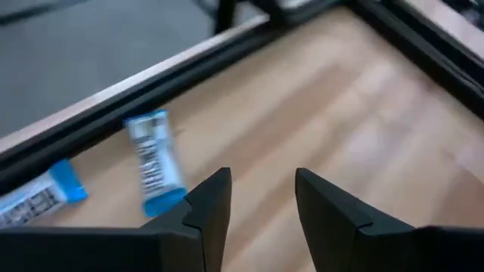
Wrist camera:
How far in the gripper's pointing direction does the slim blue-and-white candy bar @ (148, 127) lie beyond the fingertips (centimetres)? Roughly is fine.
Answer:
9 cm.
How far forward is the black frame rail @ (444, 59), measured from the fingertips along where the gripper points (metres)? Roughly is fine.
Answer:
0.25 m.
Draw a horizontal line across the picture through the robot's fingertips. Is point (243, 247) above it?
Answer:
No.
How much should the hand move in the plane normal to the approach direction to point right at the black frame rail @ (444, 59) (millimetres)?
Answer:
261 mm right, 44 mm up.
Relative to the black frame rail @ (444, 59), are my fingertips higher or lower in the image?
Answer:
Lower.
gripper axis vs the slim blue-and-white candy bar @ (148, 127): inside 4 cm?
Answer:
No.
